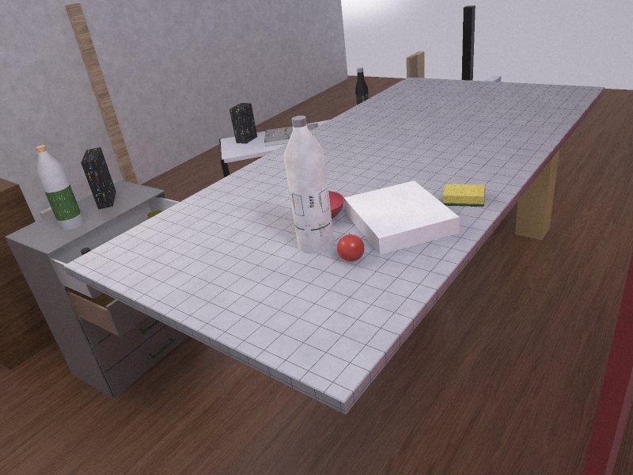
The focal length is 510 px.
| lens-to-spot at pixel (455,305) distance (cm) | 237 |
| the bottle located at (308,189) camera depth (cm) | 111 |
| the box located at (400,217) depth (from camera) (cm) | 120 |
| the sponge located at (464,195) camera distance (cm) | 129 |
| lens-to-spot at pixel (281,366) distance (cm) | 89 |
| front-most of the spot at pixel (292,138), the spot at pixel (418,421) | spot at pixel (292,138) |
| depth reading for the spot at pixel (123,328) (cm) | 178 |
